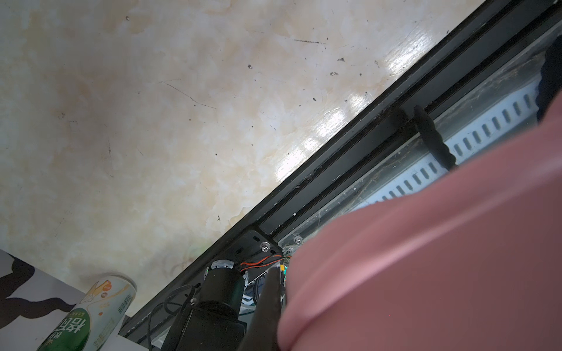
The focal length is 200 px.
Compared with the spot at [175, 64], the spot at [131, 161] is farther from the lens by 0.046 meters.
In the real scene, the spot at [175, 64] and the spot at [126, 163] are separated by 0.142 meters, point to point.
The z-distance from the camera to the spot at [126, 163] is 0.257 meters.
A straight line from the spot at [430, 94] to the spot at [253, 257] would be 0.304 meters long.
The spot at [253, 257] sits 0.302 meters from the camera.
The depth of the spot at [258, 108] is 0.226 meters.
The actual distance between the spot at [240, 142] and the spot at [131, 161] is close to 0.148 meters.
